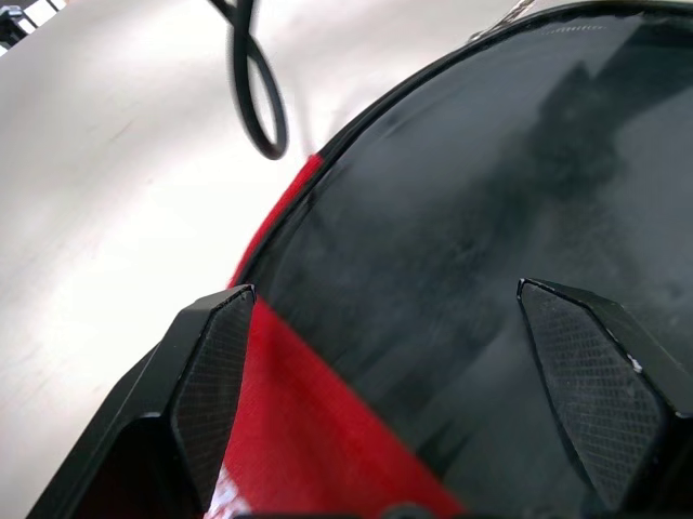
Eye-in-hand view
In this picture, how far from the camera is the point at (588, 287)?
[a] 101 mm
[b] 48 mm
[a] 101 mm
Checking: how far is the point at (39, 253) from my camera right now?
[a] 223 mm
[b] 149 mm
[a] 223 mm
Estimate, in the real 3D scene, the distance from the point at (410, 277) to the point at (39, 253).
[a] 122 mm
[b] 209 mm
[b] 209 mm
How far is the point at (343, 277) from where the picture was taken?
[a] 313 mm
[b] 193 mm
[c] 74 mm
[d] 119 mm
[d] 119 mm
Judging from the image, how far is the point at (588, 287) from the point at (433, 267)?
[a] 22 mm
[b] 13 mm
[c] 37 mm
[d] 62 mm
[c] 37 mm
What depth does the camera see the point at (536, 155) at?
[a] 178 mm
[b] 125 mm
[b] 125 mm
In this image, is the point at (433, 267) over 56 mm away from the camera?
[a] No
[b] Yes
[b] Yes
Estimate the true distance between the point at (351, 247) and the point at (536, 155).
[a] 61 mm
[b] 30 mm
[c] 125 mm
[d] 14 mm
[a] 61 mm
